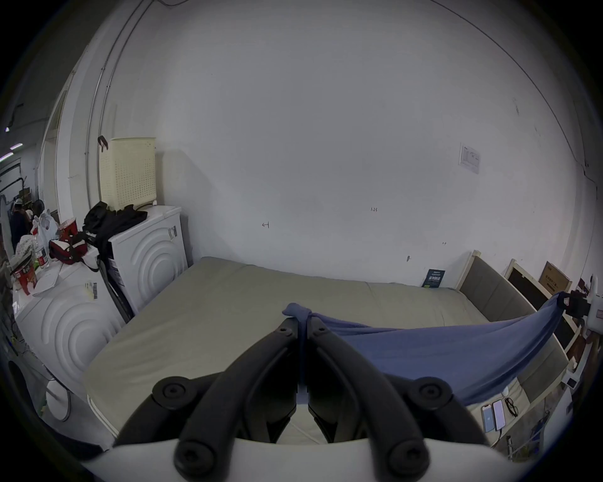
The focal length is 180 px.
**Looking at this photo, what's the depth of the surface at (x=382, y=262)? Measure in centimeters. Leave out the unit.**
109.7

**The surface at (x=322, y=329) is less than 4.9 cm from camera, true?**
No

**Which lies at a shorter distance from the camera: the surface at (x=237, y=349) or the surface at (x=244, y=129)?**
surface at (x=237, y=349)

